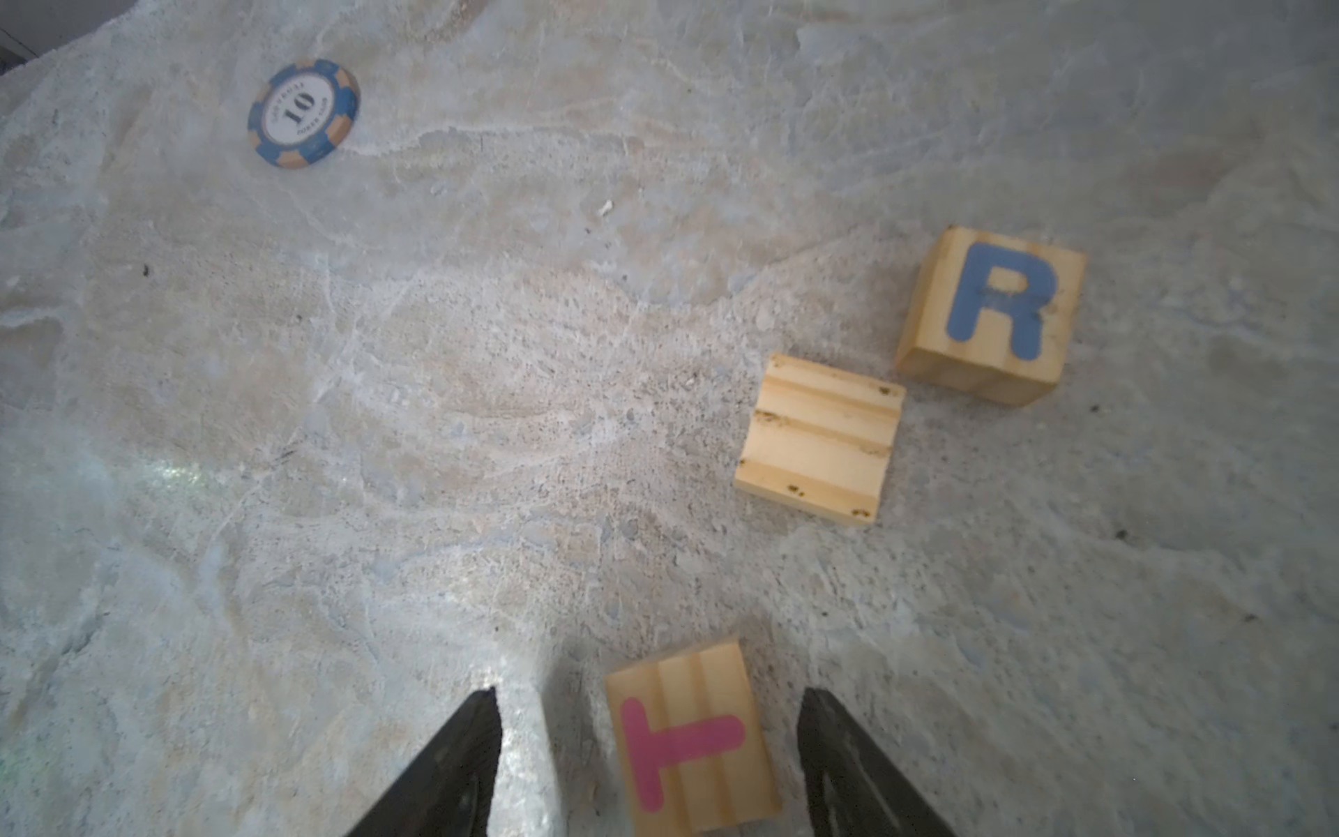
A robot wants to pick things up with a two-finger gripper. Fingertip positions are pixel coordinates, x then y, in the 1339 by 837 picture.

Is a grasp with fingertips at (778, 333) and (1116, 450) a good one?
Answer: No

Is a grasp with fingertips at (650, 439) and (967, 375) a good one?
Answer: No

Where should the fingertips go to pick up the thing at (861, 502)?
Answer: [[705, 413], [925, 483]]

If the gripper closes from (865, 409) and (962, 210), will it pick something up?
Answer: No

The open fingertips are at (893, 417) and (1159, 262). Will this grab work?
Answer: No

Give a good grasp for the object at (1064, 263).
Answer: [[858, 296], [1096, 359]]

